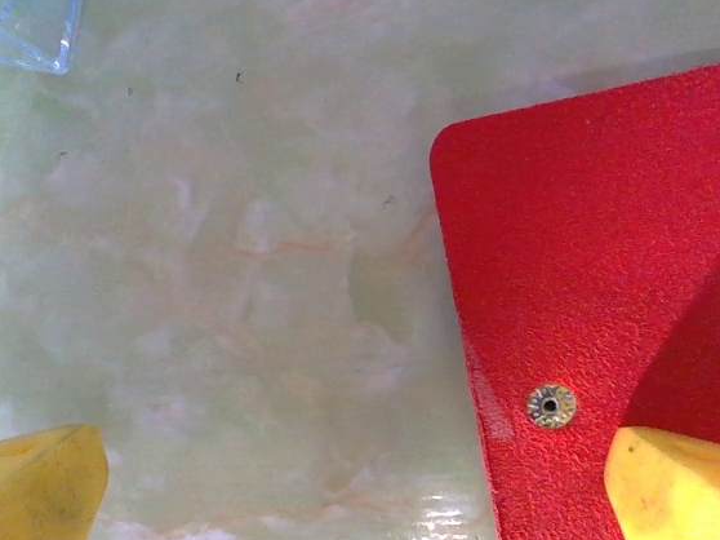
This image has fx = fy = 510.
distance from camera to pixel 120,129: 119 millimeters
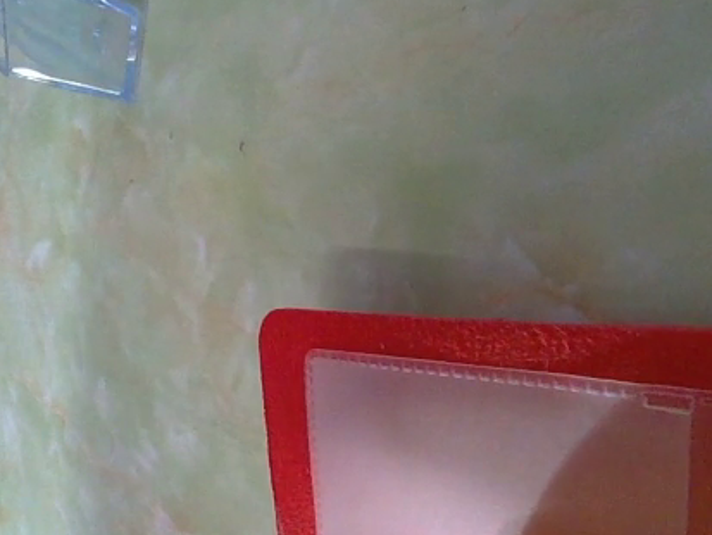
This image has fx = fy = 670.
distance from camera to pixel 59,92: 200 millimeters
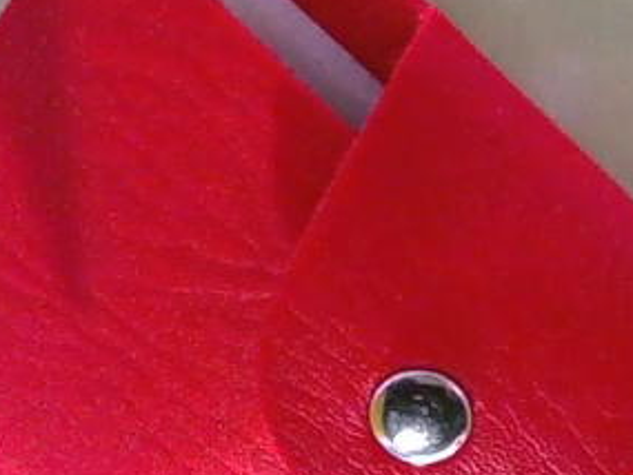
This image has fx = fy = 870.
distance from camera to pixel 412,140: 74 millimeters
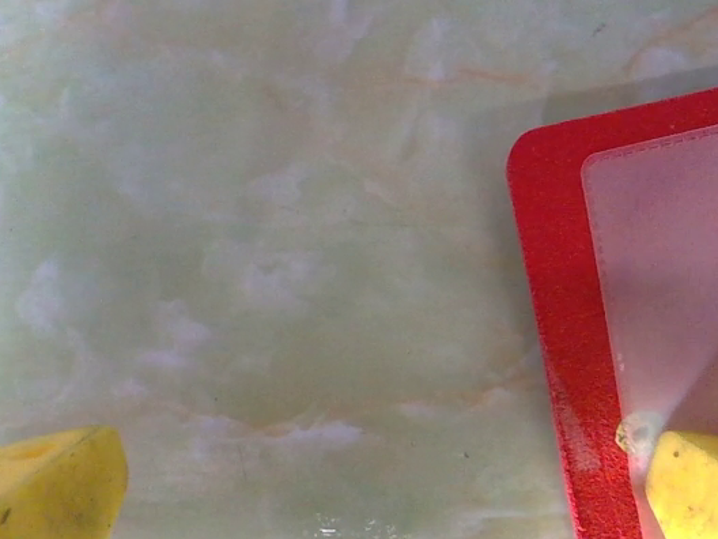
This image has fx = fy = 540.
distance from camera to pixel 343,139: 101 millimeters
